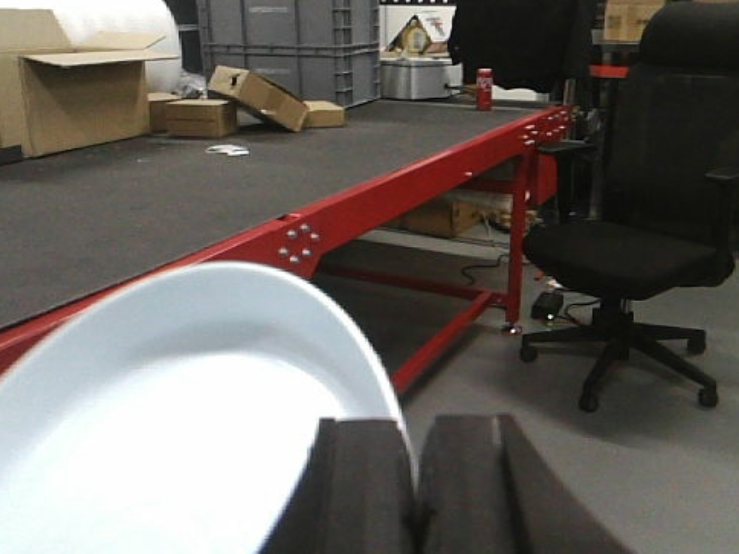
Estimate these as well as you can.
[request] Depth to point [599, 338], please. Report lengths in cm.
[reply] 234.9 cm from the camera.
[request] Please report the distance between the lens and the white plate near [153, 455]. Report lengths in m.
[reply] Close to 0.225 m.
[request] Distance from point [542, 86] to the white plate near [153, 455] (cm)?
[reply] Around 257.4 cm.
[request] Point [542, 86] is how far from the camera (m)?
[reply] Roughly 2.606 m from the viewpoint.
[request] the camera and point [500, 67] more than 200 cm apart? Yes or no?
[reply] yes
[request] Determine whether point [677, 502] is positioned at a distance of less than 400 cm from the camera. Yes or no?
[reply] yes
